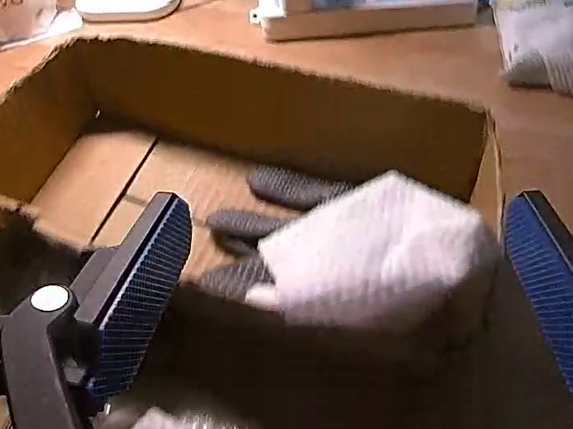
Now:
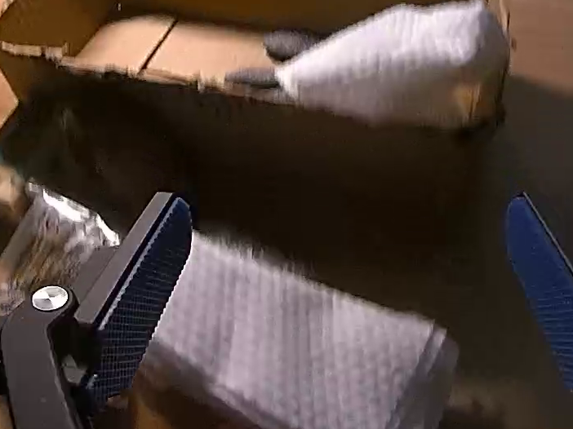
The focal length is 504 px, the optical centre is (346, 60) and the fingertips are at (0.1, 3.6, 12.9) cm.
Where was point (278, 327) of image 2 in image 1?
out of view
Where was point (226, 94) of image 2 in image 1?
[207, 292]
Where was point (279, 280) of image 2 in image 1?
out of view
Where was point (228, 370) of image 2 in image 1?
out of view
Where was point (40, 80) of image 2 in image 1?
[17, 224]
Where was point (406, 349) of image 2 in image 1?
out of view
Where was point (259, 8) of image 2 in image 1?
[244, 137]
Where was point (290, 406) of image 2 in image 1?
out of view
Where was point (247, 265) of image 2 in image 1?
out of view
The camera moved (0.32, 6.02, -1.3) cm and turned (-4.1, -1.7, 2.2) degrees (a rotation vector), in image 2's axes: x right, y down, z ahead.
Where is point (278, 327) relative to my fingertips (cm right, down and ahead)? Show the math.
In image 1: out of view, so can't triangulate
Depth by eye ≈ 13.5 cm
Right of the camera ≈ -2.1 cm
Down from the camera ≈ 8.0 cm
From the fingertips = (right, down, depth) - fingertips = (-2.1, 8.0, 13.5) - (0.1, 3.6, 12.9) = (-2.2, 4.4, 0.6) cm
If I closed now, would that point be between the fingertips? no
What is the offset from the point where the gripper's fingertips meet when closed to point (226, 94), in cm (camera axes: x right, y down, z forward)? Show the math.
In image 1: (207, 292)
Lens distortion: too large to triangulate
Depth by eye ≈ 18.0 cm
Right of the camera = (x - centre x) × depth / focal length = (226 - 346) × 18.0 / 504 = -4.3 cm
Down from the camera = (y - centre y) × depth / focal length = (94 - 60) × 18.0 / 504 = 1.2 cm
From the fingertips = (right, down, depth) - fingertips = (-4.3, 1.2, 18.0) - (0.1, 3.6, 12.9) = (-4.4, -2.4, 5.1) cm
If I closed now, would that point be between the fingertips? no
